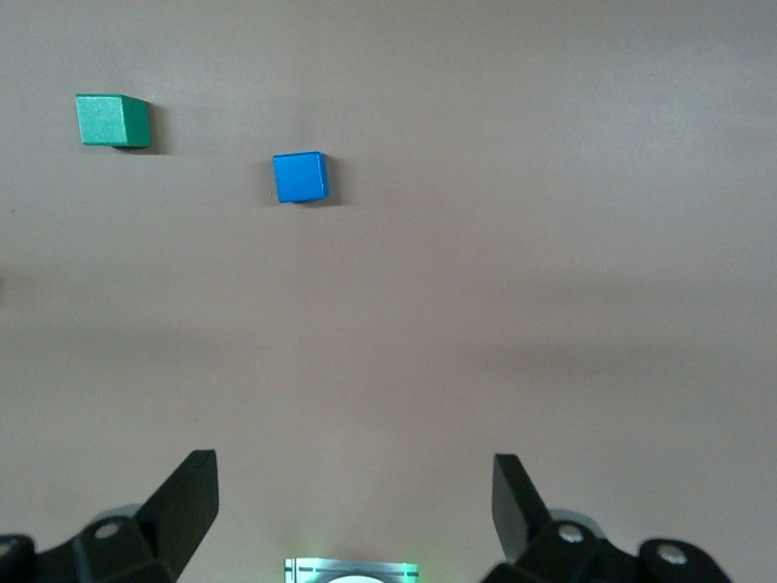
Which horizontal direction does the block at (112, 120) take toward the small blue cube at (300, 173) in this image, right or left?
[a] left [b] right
b
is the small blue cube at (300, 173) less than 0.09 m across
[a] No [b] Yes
b
